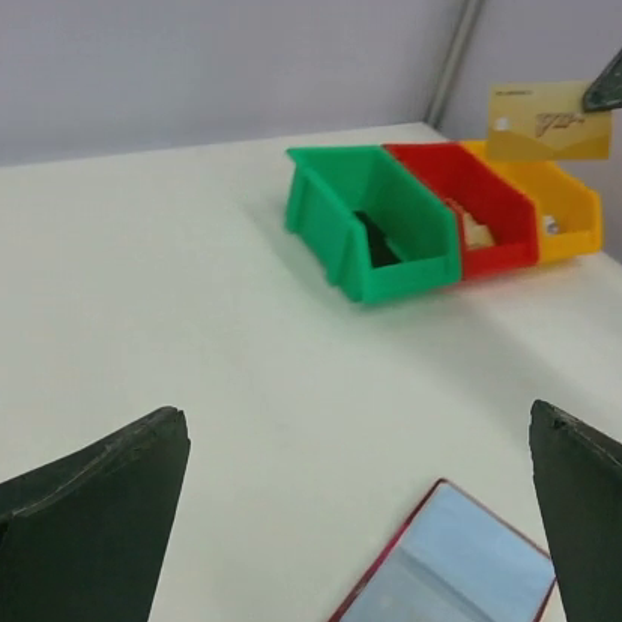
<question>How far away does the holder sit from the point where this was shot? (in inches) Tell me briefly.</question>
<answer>14.3 in, roughly.</answer>
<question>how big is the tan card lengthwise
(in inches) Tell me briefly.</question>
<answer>Around 3.3 in, longest side.</answer>
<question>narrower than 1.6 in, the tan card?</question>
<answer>nope</answer>
